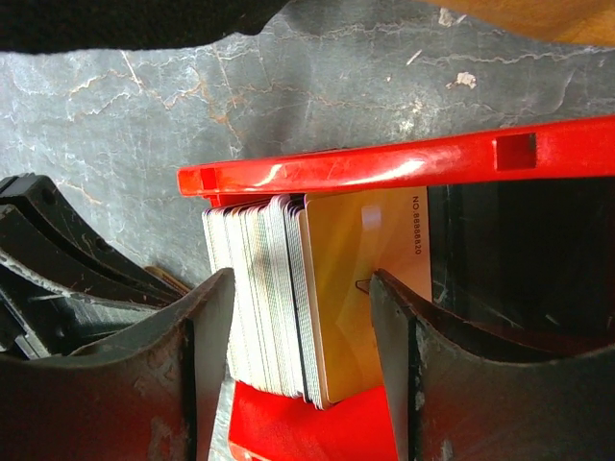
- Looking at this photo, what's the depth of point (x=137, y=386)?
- That's 6.2 centimetres.
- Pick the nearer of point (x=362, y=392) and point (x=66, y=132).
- Going with point (x=362, y=392).
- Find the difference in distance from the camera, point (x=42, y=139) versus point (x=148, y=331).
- It's 27.2 centimetres deeper.
